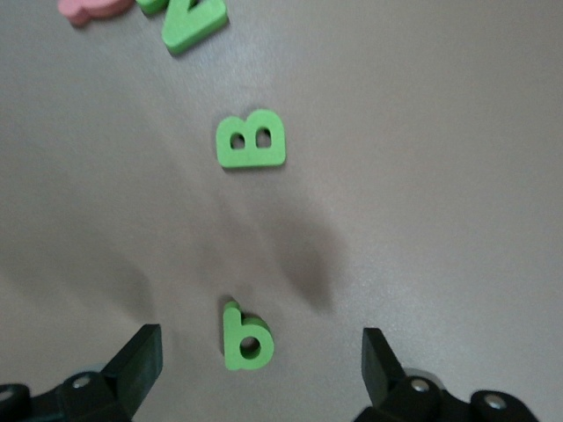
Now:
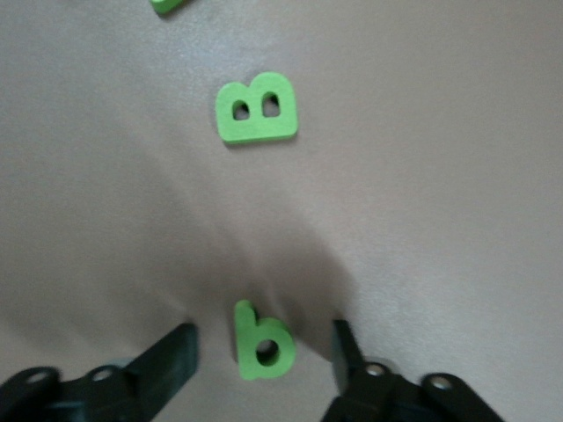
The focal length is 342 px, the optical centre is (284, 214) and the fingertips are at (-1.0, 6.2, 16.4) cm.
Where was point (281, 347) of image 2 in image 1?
[261, 344]
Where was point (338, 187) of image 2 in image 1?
[319, 209]
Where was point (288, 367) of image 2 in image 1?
[267, 361]
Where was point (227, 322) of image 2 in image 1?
[216, 318]
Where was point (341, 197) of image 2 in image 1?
[322, 217]
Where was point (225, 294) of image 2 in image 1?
[215, 295]
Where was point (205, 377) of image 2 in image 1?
[195, 366]
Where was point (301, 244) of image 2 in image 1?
[284, 256]
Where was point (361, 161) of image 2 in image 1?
[340, 188]
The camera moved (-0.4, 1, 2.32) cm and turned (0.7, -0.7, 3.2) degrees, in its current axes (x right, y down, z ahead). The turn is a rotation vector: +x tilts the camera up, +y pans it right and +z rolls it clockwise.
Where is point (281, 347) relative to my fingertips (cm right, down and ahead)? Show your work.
In image 1: (261, 344)
Lens distortion: small
Without the rotation = (261, 344) rotated by (-0.7, 0.7, -3.2) degrees = (273, 350)
Shift in x = 273 - 281 = -8 px, too small to triangulate
Estimated depth: about 14.3 cm
Right of the camera = (x - centre x) * depth / focal length = (281 - 284) * 14.3 / 342 = -0.1 cm
Down from the camera = (y - centre y) * depth / focal length = (347 - 214) * 14.3 / 342 = 5.6 cm
From the fingertips = (right, down, depth) - fingertips = (-0.1, 5.6, 14.3) - (-1.0, 6.2, 16.4) = (0.9, -0.6, -2.1) cm
Between the fingers? yes
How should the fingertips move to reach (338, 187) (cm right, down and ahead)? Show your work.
In image 1: (319, 209)
Lens distortion: small
Without the rotation = (319, 209) rotated by (-0.7, 0.7, -3.2) degrees = (323, 211)
Shift in y = 211 - 187 = 24 px
Pixels from centre = 211 - 214 = -3 px
Depth = (focal length * move down - pixels from centre * move ahead) / shift = (342 * 1 - (-3) * 2.32) / 24 = (342 - (-6.96)) / 24 = 348.96 / 24 = 14.5 cm
Right of the camera = (x - centre x) * depth / focal length = (338 - 284) * 14.5 / 342 = 2.3 cm
Down from the camera = (y - centre y) * depth / focal length = (187 - 214) * 14.5 / 342 = -1.1 cm
From the fingertips = (right, down, depth) - fingertips = (2.3, -1.1, 14.5) - (-1.0, 6.2, 16.4) = (3.3, -7.3, -1.9) cm
Between the fingers? no
